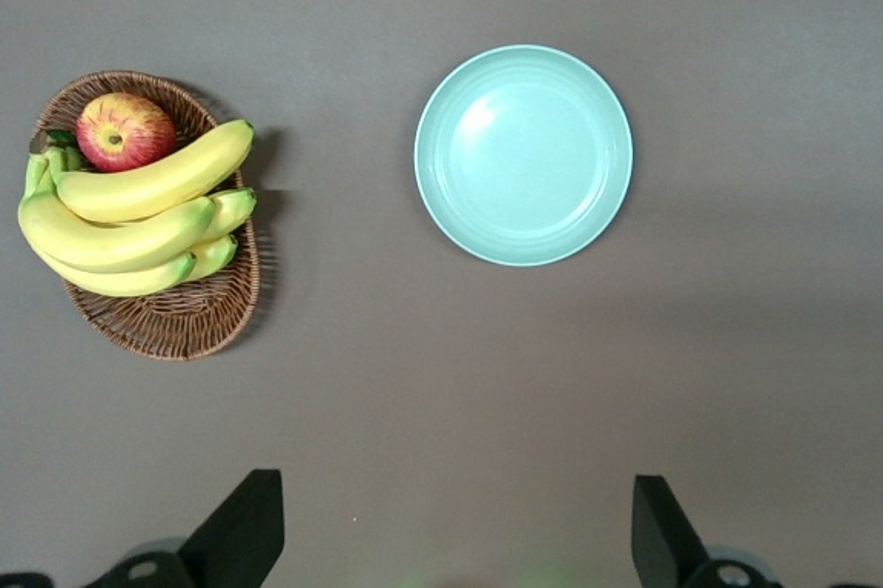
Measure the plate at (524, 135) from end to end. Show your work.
Real size: about 19.8 cm
Endpoints: (523, 45), (523, 264)
Apparent size = 264 - 45 = 219 px
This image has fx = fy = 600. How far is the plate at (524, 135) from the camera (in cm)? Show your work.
Depth = focal length * real size / apparent size = 600 * 19.8 / 219 = 54.2 cm
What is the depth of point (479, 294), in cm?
60.2
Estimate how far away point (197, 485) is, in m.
0.68
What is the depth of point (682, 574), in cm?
11.3
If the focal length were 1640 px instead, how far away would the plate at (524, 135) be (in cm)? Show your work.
Depth = focal length * real size / apparent size = 1640 * 19.8 / 219 = 148.3 cm
